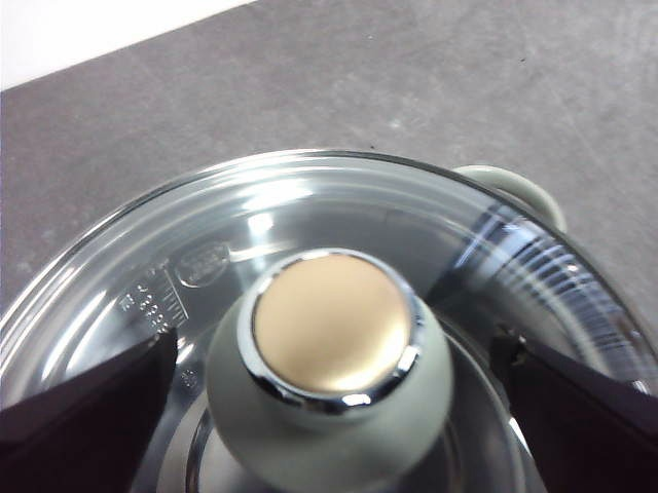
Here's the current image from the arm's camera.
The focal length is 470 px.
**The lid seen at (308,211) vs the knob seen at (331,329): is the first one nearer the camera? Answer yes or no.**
No.

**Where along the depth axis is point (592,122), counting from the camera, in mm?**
460 mm.

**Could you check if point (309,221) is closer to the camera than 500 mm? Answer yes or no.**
Yes.

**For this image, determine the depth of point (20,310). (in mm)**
182 mm.

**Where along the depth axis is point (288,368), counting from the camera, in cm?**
11.2 cm.

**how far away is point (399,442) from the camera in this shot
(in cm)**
12.0 cm.

